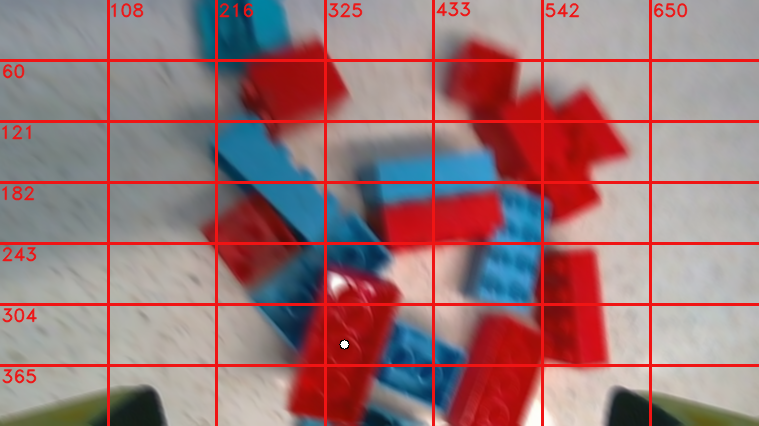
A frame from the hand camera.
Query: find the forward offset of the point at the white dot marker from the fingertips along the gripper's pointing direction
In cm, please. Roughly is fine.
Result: Around 10cm forward.
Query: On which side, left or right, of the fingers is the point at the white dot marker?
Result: Left, I think.
